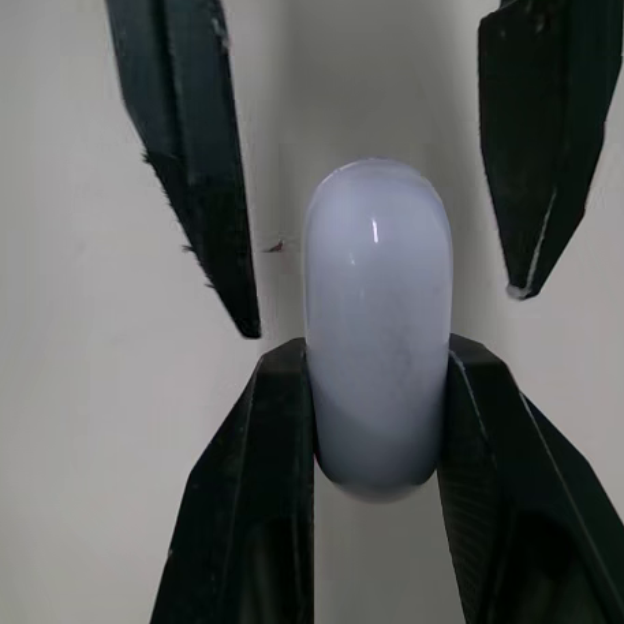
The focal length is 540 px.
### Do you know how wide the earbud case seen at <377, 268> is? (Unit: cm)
2.1 centimetres

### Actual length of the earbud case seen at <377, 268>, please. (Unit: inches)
2.0 inches

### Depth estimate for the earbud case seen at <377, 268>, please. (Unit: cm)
7.1 centimetres

